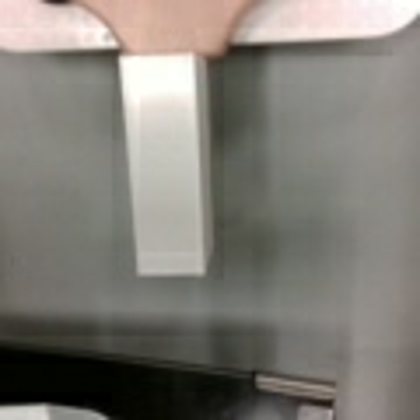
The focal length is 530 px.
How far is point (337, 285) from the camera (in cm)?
22.6
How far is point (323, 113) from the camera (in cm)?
21.1
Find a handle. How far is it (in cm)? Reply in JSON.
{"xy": [166, 166], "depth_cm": 14.3}
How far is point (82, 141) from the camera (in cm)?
22.2
